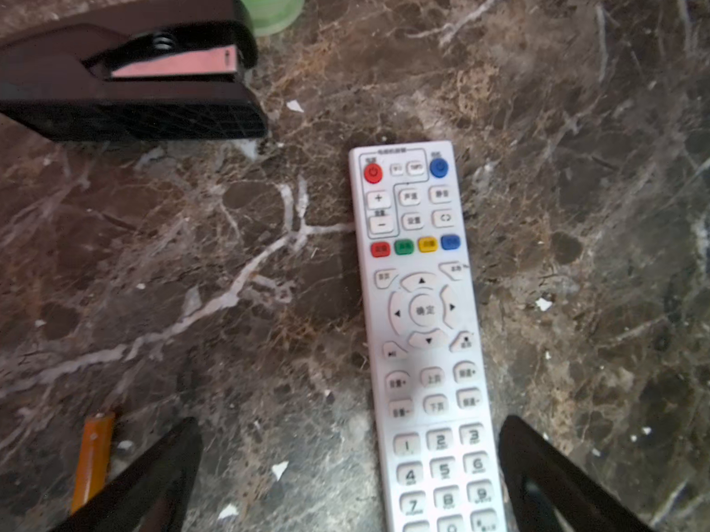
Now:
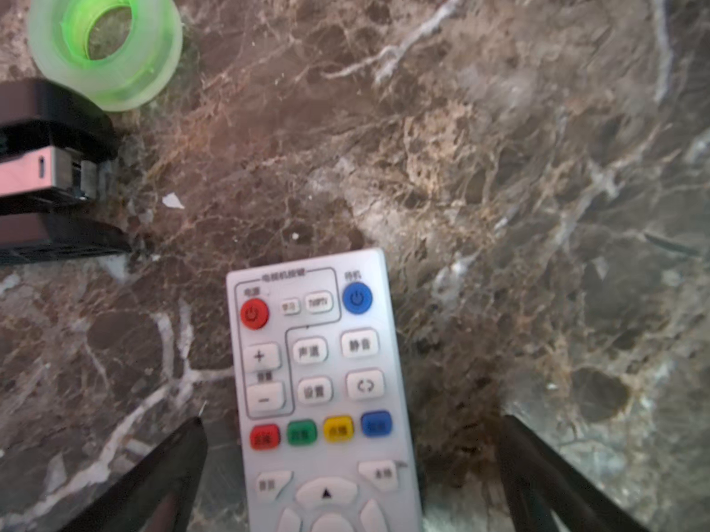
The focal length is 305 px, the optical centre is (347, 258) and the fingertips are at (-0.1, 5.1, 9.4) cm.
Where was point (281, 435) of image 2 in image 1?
[390, 248]
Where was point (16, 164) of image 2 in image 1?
[205, 53]
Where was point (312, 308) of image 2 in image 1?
[411, 171]
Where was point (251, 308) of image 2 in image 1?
[371, 169]
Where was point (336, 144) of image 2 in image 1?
[413, 81]
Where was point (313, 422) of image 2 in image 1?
[411, 240]
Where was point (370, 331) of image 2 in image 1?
[447, 187]
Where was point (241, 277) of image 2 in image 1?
[363, 151]
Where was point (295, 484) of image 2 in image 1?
[401, 276]
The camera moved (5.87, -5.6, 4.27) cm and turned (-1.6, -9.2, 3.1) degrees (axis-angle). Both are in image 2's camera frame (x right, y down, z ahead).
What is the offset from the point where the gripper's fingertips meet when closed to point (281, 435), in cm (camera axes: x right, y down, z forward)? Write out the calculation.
In image 1: (390, 248)
Lens distortion: small
With the camera's turn undone = (390, 248) rotated by (1.6, 9.2, -3.1) degrees = (441, 235)
Shift in y = 235 − 435 = -200 px
Pixels from centre = 235 − 258 = -23 px
Depth = (focal length × move down − pixels from centre × move ahead) / shift = (305 × (-5.6) − (-23) × 4.27) / (-200) = (-1708 − (-98.21)) / (-200) = -1609.79 / (-200) = 8.0 cm
Right of the camera ≈ -1.7 cm
Down from the camera ≈ 4.4 cm
From the fingertips = (right, down, depth) − fingertips = (-1.7, 4.4, 8.0) − (-0.1, 5.1, 9.4) = (-1.6, -0.7, -1.4) cm
Would closing now pinch that exact spot? maybe
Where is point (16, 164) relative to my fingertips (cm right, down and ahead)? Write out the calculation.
In image 1: (205, 53)
Lens distortion: small
With the camera's turn undone = (205, 53) rotated by (1.6, 9.2, -3.1) degrees = (249, 60)
Shift in x = 249 − 16 = 233 px
Pixels from centre = 249 − 347 = -98 px
Depth = (focal length × move right − pixels from centre × move ahead) / shift = (305 × 5.87 − (-98) × 4.27) / 233 = (1790.35 − (-418.46)) / 233 = 2208.81 / 233 = 9.5 cm
Right of the camera ≈ -10.3 cm
Down from the camera ≈ -2.7 cm
From the fingertips = (right, down, depth) − fingertips = (-10.3, -2.7, 9.5) − (-0.1, 5.1, 9.4) = (-10.2, -7.8, 0.1) cm
Would closing now pinch that exact spot? no
